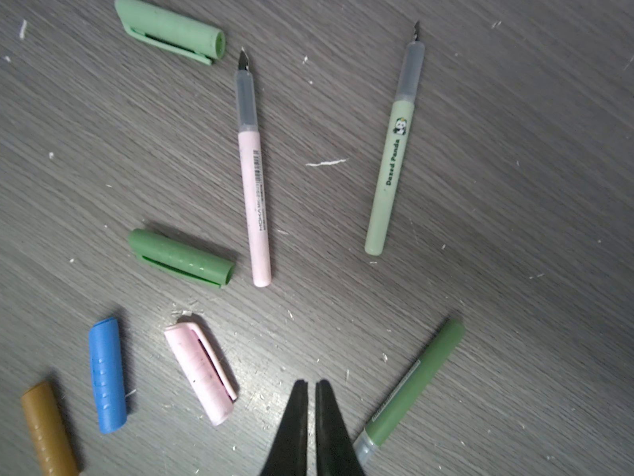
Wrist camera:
Please report the distance between the lens and the blue cap near (107, 375).
Options: 32.0 centimeters | 14.6 centimeters
Answer:
14.6 centimeters
Estimate the distance that separates the dark green pen near (415, 383) and the pink cap near (201, 373).
Options: 6.0 centimeters | 24.7 centimeters | 12.2 centimeters
Answer:
12.2 centimeters
Next, the distance between the blue cap near (107, 375) and the spot at pixel (527, 113).
Options: 27.9 centimeters | 53.0 centimeters
Answer:
27.9 centimeters
how far the spot at pixel (398, 362) from the spot at pixel (284, 437)
Options: 5.3 centimeters | 11.3 centimeters
Answer:
11.3 centimeters
At what distance from the camera does the dark green pen near (415, 383) appear?
Options: 15.4 centimeters | 24.8 centimeters
Answer:
15.4 centimeters
